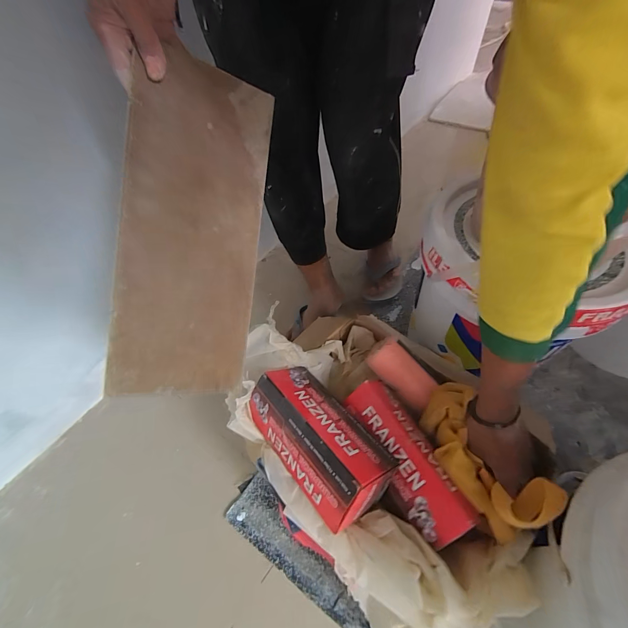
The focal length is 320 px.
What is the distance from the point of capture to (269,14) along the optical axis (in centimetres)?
38.2

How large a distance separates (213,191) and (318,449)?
1.044ft

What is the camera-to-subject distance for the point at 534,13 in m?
0.159

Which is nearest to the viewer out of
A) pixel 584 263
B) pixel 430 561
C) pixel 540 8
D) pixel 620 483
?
pixel 540 8

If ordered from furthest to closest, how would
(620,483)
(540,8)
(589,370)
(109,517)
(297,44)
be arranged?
(589,370) > (109,517) > (297,44) > (620,483) > (540,8)

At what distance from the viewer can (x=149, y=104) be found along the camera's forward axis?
0.320 meters

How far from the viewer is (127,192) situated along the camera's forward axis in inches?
12.35

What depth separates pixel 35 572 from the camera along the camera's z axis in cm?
56.3

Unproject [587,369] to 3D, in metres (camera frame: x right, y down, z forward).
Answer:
(0.600, 0.121, 0.694)

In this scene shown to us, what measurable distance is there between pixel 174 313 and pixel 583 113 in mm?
361

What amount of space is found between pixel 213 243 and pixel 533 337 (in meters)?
0.338

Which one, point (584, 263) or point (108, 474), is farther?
point (108, 474)

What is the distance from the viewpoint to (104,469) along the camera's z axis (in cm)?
65.6

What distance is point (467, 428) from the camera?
1.340 feet

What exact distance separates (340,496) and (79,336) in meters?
0.574

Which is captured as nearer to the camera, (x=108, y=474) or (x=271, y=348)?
(x=271, y=348)

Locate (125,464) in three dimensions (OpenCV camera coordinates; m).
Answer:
(-0.391, 0.312, 0.657)

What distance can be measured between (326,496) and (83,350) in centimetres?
56.6

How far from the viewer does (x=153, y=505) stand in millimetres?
610

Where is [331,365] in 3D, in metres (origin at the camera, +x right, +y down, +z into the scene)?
(0.030, 0.089, 0.551)

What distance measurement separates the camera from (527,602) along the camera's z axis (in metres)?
0.315

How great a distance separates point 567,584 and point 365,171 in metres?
0.536
